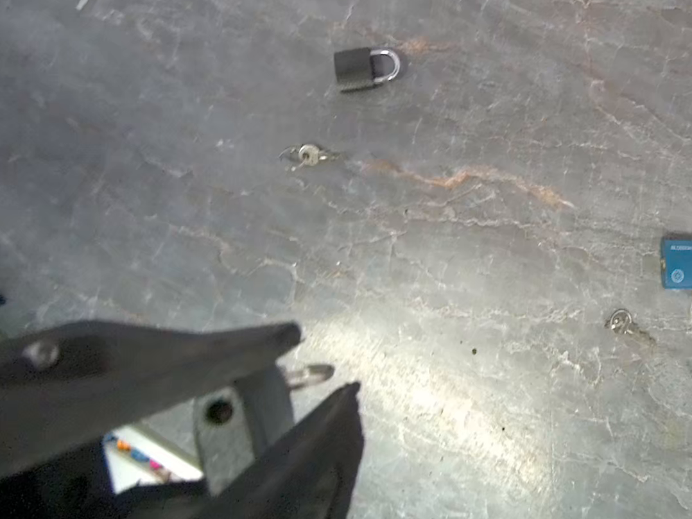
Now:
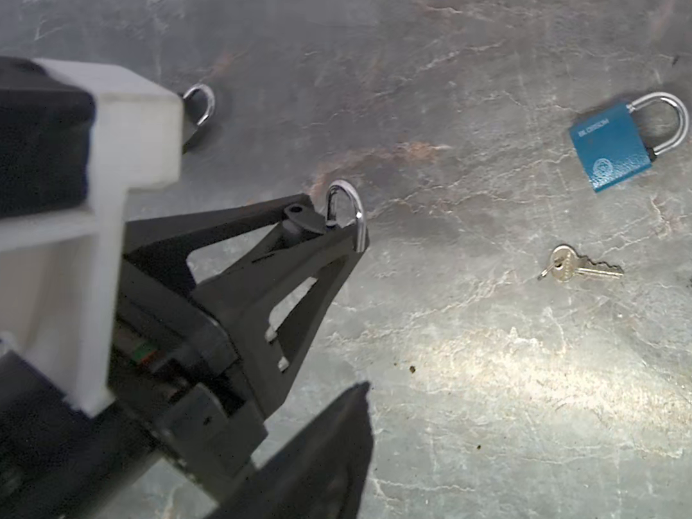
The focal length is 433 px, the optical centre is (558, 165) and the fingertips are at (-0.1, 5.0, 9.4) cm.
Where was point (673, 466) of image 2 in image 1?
[637, 487]
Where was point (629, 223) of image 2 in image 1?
[672, 315]
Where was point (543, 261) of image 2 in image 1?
[607, 314]
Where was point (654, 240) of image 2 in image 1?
[683, 333]
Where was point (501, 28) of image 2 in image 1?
[641, 150]
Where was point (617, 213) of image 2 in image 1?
[667, 305]
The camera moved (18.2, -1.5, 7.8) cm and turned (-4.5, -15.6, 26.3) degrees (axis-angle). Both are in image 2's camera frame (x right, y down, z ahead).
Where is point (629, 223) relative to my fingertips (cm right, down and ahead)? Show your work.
Match in image 1: (672, 315)
Lens distortion: small
Without the rotation = (672, 315) rotated by (4.5, 15.6, -26.3) degrees = (860, 195)
Parallax in x = 860 - 629 = 231 px
Pixels from centre = 860 - 558 = 302 px
Depth = (focal length · move right - pixels from centre · move ahead) / parallax = (433 · 18.2 - 302 · 7.8) / 231 = (7880.6 - 2355.6) / 231 = 5525 / 231 = 23.9 cm
Right of the camera ≈ 3.9 cm
Down from the camera ≈ 3.0 cm
From the fingertips = (right, down, depth) - fingertips = (3.9, 3.0, 23.9) - (-0.1, 5.0, 9.4) = (4.0, -2.0, 14.5) cm
Would the fingertips close on that exact spot? no
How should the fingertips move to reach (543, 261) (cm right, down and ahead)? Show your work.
Match in image 1: (607, 314)
Lens distortion: small
Without the rotation = (607, 314) rotated by (4.5, 15.6, -26.3) degrees = (787, 222)
Parallax in x = 787 - 543 = 244 px
Pixels from centre = 787 - 558 = 229 px
Depth = (focal length · move right - pixels from centre · move ahead) / parallax = (433 · 18.2 - 229 · 7.8) / 244 = (7880.6 - 1786.2) / 244 = 6094.4 / 244 = 25.0 cm
Right of the camera ≈ -0.9 cm
Down from the camera ≈ 5.2 cm
From the fingertips = (right, down, depth) - fingertips = (-0.9, 5.2, 25.0) - (-0.1, 5.0, 9.4) = (-0.8, 0.2, 15.6) cm
Would the fingertips close on that exact spot? no
